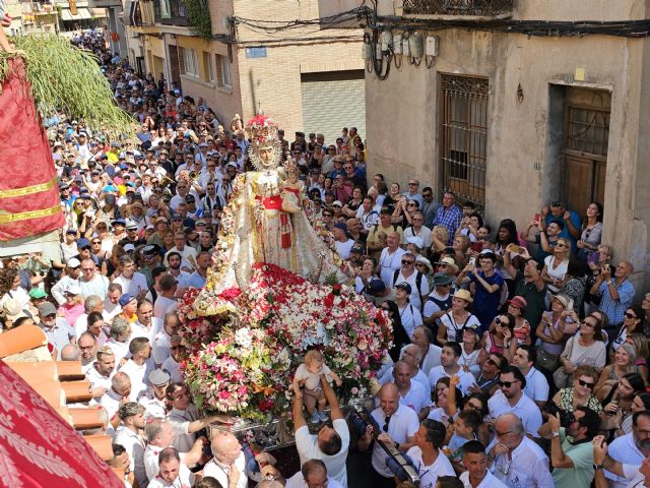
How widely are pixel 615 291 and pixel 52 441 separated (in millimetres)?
6921

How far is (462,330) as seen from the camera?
7211 millimetres

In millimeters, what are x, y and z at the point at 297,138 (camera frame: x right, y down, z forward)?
(-579, -2178, 16078)

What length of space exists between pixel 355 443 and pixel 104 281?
12.7ft

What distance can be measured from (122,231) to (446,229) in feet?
14.2

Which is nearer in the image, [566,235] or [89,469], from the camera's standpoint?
[89,469]

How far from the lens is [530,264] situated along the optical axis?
7.50m

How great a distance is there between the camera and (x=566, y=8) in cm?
869

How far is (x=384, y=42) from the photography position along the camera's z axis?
41.6ft

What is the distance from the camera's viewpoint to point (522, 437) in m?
5.08

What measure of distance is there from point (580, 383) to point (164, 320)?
3.95 metres

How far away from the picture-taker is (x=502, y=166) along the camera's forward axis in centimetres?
1026

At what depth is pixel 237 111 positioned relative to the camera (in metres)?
21.2

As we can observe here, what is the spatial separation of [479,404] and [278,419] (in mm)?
1619

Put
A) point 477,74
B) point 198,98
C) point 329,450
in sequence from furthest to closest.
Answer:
point 198,98
point 477,74
point 329,450

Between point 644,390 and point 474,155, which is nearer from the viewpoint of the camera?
point 644,390

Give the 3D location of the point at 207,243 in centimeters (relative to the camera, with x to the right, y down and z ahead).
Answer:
(-145, -1, 956)

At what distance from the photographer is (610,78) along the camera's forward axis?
26.7 feet

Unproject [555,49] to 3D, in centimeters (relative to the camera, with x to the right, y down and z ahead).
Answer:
(267, -226, 901)

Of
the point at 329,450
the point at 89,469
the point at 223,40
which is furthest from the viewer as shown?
the point at 223,40

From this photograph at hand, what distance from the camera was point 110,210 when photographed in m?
12.2

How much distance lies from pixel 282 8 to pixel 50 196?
52.1ft

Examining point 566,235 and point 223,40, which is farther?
point 223,40
